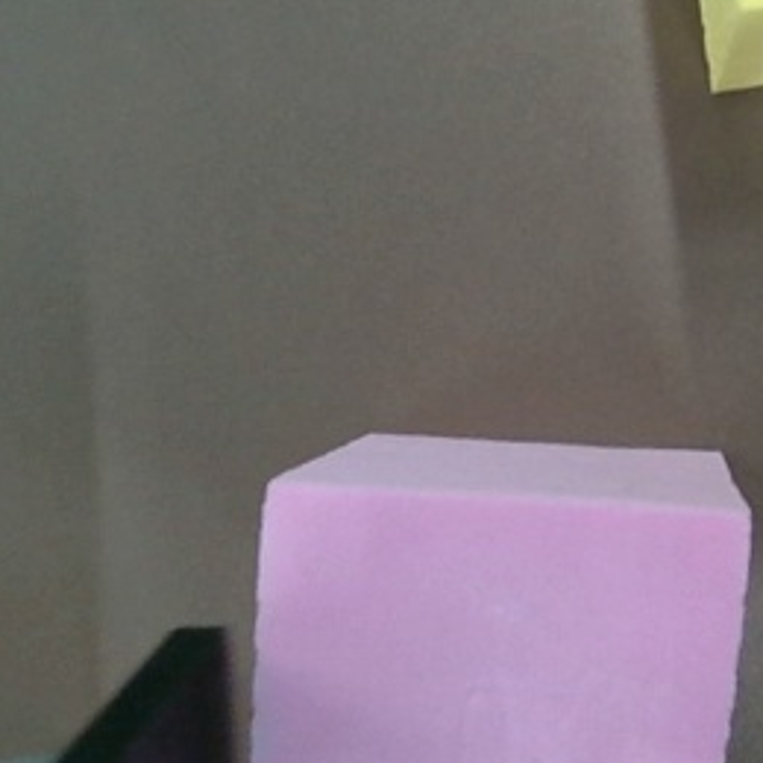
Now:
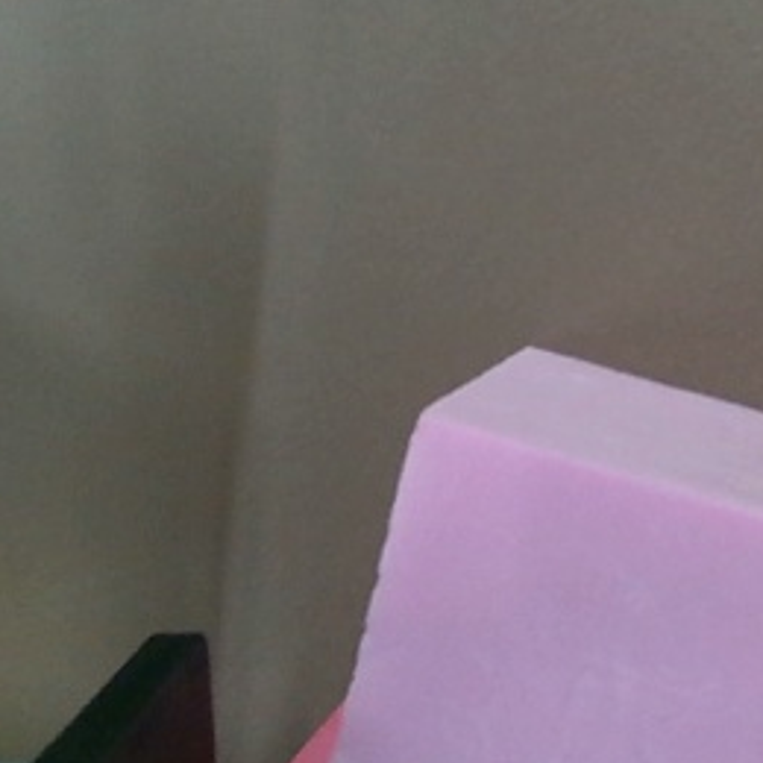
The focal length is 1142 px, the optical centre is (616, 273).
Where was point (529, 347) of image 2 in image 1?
[370, 433]
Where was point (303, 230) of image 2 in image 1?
[129, 368]
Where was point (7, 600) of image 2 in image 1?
out of view
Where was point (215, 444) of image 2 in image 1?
[72, 602]
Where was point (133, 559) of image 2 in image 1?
[1, 744]
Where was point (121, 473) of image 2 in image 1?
out of view
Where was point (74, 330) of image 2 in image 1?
out of view
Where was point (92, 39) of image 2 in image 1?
out of view
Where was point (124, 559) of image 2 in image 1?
out of view
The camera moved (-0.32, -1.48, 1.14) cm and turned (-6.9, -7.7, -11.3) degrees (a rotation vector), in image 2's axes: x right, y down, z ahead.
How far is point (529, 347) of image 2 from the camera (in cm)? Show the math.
Match in image 1: (370, 433)
Lens distortion: small
With the camera's turn undone = (370, 433) rotated by (6.9, 7.7, 11.3) degrees = (515, 258)
Parallax in y = 258 - 347 = -89 px
Pixels from centre = 258 - 273 = -15 px
Depth = (focal length * move down - pixels from centre * move ahead) / parallax = (1142 * (-1.48) - (-15) * 1.14) / (-89) = (-1690.16 - (-17.1)) / (-89) = -1673.06 / (-89) = 18.8 cm
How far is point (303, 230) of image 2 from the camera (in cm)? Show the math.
Match in image 1: (129, 368)
Lens distortion: small
With the camera's turn undone = (129, 368) rotated by (6.9, 7.7, 11.3) degrees = (305, 151)
Parallax in y = 151 - 230 = -79 px
Pixels from centre = 151 - 273 = -122 px
Depth = (focal length * move down - pixels from centre * move ahead) / parallax = (1142 * (-1.48) - (-122) * 1.14) / (-79) = (-1690.16 - (-139.08)) / (-79) = -1551.08 / (-79) = 19.6 cm
